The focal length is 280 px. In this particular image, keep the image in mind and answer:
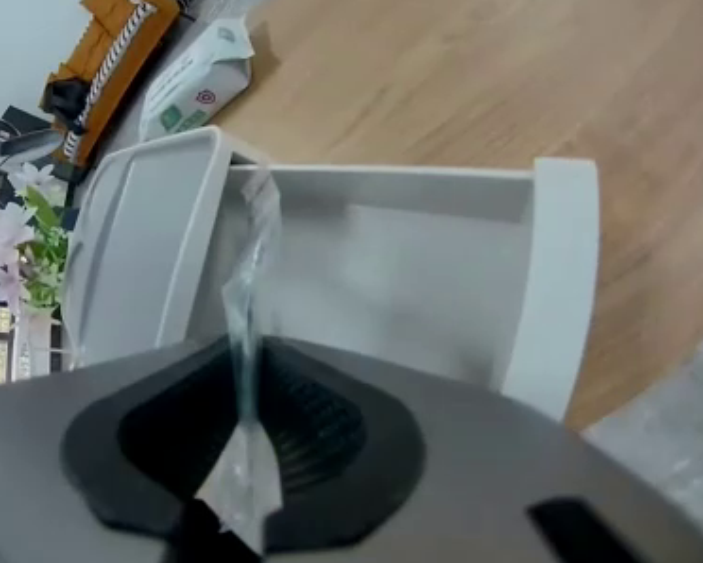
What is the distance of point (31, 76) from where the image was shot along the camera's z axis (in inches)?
41.41

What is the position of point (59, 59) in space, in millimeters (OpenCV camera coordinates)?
(-2546, -1900, 1130)

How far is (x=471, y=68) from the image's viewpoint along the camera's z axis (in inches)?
5.89

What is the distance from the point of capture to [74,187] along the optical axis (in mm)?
2146

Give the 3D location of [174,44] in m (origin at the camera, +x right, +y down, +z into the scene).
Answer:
(-1.285, -1.823, 1.406)

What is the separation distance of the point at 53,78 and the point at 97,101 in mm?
797

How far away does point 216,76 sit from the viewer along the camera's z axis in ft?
0.724

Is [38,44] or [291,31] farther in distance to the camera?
[38,44]

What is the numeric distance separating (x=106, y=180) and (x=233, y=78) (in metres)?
0.181

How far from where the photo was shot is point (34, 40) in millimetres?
831

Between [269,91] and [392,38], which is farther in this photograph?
[269,91]

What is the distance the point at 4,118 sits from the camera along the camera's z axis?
1.069m

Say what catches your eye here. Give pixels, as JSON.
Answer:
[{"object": "thin clear packet", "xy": [242, 286]}]

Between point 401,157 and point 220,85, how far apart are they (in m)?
0.219

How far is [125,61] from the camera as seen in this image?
121.0 centimetres

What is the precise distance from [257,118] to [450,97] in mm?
179

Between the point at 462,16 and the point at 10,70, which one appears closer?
the point at 462,16

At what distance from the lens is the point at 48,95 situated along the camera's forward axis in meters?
1.068
